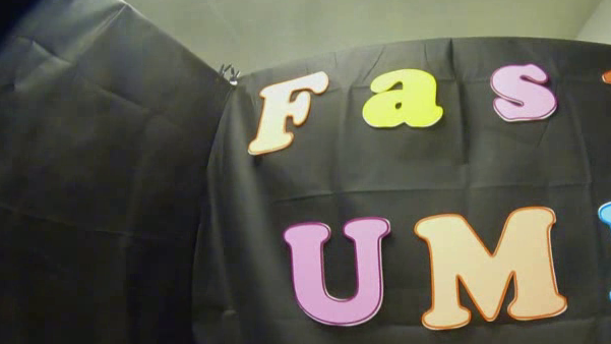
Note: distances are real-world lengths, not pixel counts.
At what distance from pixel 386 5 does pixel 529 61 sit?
90.7cm

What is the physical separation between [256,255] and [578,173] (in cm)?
91.5

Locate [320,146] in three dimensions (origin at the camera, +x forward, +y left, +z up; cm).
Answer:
(95.9, -4.2, 8.7)

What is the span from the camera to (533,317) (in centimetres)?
50.8

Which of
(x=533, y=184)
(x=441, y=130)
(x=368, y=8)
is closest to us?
(x=533, y=184)

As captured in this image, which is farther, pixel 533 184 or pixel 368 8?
pixel 368 8

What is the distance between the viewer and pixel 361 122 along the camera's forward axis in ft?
3.069

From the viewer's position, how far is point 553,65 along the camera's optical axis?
718mm

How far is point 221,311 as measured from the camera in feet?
3.032

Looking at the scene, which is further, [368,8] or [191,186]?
[368,8]

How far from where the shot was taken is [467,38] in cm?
91.2

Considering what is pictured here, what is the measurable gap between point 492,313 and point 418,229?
11.47 inches

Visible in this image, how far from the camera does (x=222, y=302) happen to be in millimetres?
934

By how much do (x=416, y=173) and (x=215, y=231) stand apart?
26.06 inches

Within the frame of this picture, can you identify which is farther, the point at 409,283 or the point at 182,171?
the point at 182,171

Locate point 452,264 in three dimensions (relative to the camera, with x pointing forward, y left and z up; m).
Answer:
(0.644, -0.331, -0.235)

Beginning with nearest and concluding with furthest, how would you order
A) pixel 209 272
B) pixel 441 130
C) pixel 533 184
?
pixel 533 184 → pixel 441 130 → pixel 209 272

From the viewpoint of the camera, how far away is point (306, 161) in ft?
3.140

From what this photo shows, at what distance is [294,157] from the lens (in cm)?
98.5

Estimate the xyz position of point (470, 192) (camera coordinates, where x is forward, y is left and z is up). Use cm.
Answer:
(70.0, -39.3, -4.8)

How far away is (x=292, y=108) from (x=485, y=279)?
2.746 ft

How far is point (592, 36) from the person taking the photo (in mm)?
1134

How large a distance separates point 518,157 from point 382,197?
1.216ft
